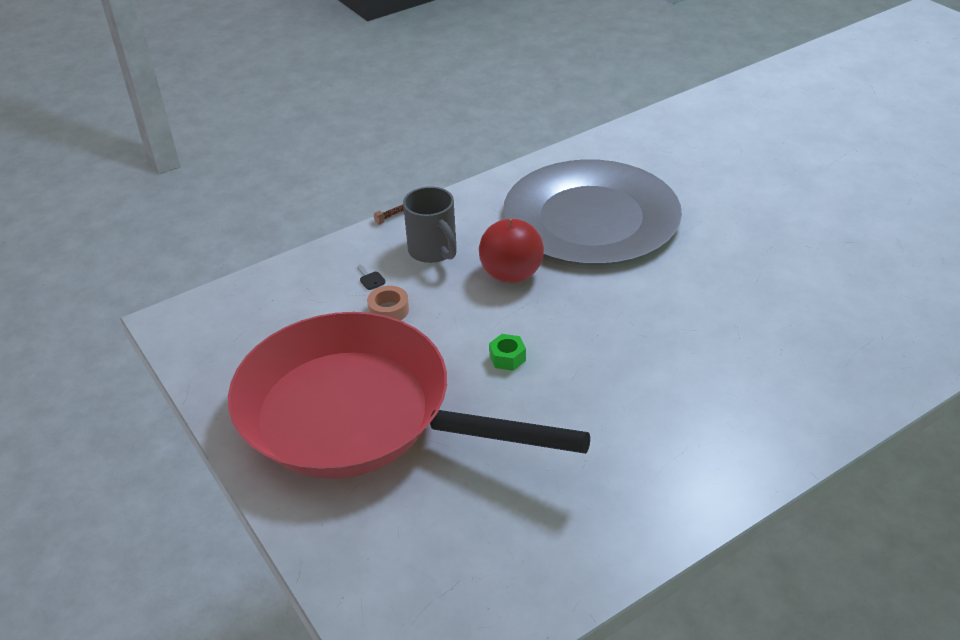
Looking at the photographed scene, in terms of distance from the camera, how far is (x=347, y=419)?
113.7 centimetres

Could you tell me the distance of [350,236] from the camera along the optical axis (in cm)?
139.7

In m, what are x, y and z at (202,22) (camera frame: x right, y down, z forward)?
(-0.955, -1.023, 3.520)

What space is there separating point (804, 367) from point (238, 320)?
2.243 feet

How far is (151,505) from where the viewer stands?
76.94 inches

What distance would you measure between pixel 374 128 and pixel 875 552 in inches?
70.99

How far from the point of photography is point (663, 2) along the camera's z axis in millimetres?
3519

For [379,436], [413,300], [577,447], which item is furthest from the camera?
[413,300]

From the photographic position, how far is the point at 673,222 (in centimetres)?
137.3

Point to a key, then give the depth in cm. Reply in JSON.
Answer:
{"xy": [371, 279], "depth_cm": 132.1}

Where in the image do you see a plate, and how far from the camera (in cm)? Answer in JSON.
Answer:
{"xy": [595, 210], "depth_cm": 141.6}

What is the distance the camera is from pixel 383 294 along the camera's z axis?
4.203 ft

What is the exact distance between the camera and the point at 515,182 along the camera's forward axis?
1481 millimetres

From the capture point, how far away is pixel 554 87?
10.183 feet

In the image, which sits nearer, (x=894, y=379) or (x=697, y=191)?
(x=894, y=379)

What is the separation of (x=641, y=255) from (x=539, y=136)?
1637mm

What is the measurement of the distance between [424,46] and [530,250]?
7.321 feet

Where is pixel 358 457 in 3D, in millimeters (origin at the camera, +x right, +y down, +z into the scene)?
(-130, 147, 1095)

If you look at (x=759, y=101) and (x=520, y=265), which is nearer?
(x=520, y=265)
